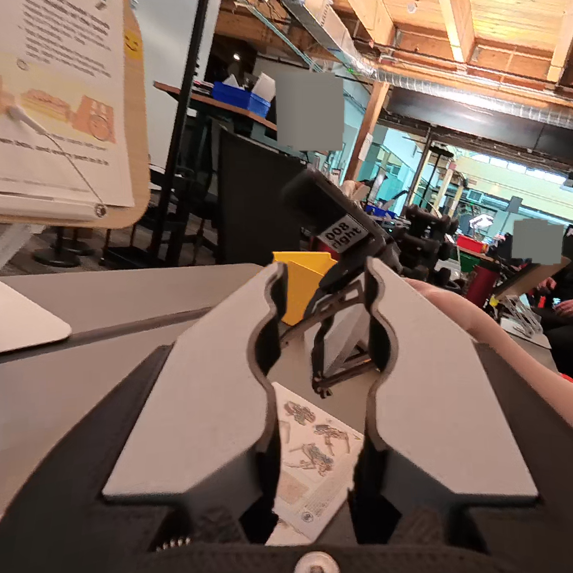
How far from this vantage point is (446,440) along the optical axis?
0.068 meters

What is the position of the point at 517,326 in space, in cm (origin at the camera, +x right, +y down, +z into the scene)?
(88.0, 15.3, 141.4)

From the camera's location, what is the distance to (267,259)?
1.265 meters

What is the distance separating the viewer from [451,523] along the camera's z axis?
0.060 meters

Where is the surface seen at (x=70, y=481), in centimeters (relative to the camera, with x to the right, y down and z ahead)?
(-3.4, 3.2, 6.9)

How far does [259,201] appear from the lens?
121.9 cm

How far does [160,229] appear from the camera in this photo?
2132mm

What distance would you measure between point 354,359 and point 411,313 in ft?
0.595

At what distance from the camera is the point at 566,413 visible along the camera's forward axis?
1.182ft

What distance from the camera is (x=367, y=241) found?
0.362 meters

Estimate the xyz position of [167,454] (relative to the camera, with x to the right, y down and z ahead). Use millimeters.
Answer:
(-20, 29, 71)

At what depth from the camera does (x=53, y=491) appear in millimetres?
67

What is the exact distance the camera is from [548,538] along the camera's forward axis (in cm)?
5.2
